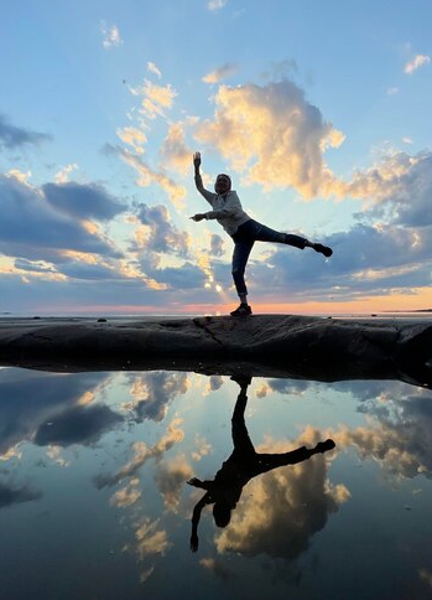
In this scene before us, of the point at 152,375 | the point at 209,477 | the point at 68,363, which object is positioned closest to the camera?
the point at 209,477

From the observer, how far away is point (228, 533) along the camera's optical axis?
4.82ft

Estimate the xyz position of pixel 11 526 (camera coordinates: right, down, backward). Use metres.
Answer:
(-0.75, 0.84, -1.57)

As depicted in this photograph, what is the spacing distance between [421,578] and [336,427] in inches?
64.5

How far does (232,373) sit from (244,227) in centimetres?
296

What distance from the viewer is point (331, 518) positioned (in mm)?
1558

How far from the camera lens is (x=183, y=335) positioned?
7270mm

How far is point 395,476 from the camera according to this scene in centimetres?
194

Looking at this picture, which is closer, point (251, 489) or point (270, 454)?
point (251, 489)

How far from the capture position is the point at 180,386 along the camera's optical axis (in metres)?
4.42

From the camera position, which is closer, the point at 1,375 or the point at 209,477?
the point at 209,477

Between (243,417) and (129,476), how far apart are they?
1242 millimetres

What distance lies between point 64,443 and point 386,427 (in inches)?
81.4

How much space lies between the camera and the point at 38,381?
4.82 m

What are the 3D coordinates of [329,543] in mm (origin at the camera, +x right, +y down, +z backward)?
(381, 814, -1372)

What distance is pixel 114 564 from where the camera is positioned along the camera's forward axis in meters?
1.28

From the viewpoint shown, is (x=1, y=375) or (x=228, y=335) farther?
(x=228, y=335)

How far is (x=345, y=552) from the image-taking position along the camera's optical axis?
1318 mm

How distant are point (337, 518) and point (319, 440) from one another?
3.15 ft

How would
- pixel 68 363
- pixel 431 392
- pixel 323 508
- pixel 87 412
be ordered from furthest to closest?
pixel 68 363, pixel 431 392, pixel 87 412, pixel 323 508

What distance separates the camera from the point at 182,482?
6.32 feet

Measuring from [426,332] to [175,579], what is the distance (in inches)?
244

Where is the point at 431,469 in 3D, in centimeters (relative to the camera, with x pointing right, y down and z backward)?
(107, 84, -204)
